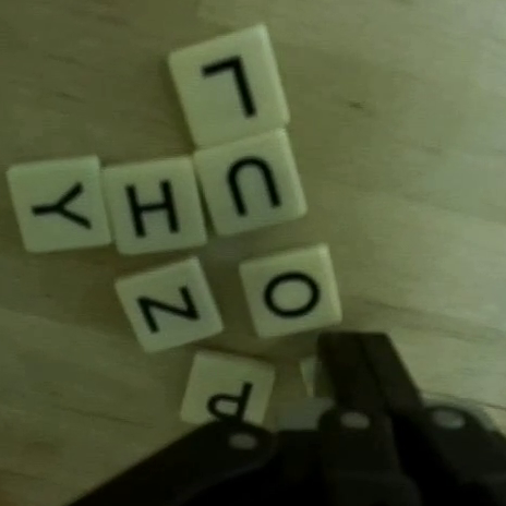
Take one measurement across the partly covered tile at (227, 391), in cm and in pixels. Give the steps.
Real size: about 1.9 cm
Endpoints: (187, 384), (269, 400)
Size in pixels = sqrt((269 - 187)^2 + (400 - 384)^2) = 84 px
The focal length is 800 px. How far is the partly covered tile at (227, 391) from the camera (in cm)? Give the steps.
Depth = focal length * real size / size in pixels = 800 * 1.9 / 84 = 18.1 cm
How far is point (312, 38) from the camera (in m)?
0.15
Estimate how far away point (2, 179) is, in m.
0.16
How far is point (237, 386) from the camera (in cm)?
17.8
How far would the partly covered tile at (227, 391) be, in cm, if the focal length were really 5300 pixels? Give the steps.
Depth = focal length * real size / size in pixels = 5300 * 1.9 / 84 = 119.9 cm
